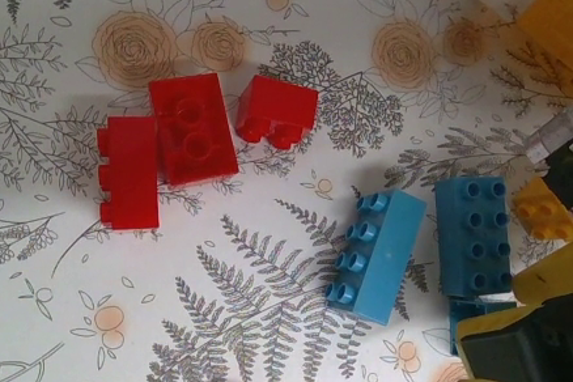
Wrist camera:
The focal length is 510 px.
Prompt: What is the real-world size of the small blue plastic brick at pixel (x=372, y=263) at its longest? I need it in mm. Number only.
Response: 62

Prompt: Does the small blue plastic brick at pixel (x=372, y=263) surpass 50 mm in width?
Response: no

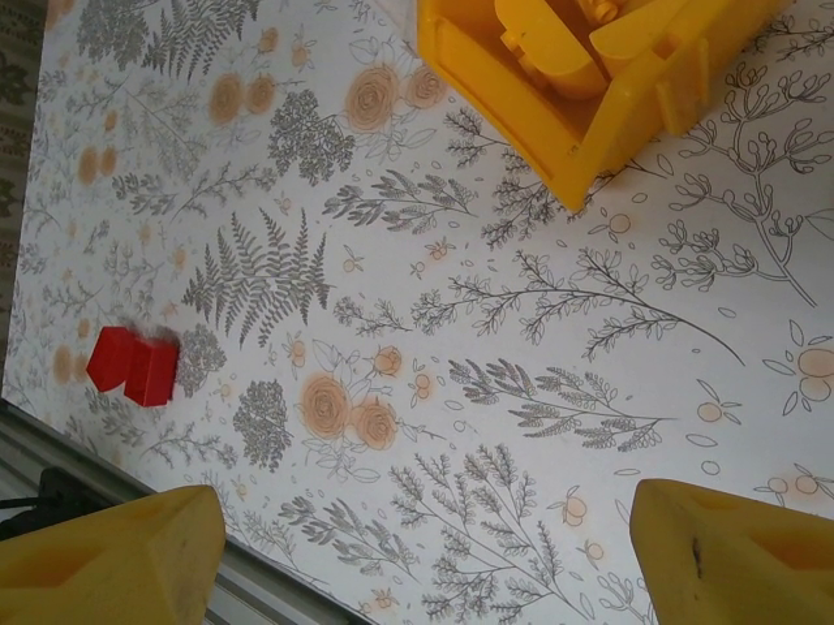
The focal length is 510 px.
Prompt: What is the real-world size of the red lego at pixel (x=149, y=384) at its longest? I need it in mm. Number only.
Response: 52

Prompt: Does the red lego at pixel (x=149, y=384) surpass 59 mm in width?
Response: no

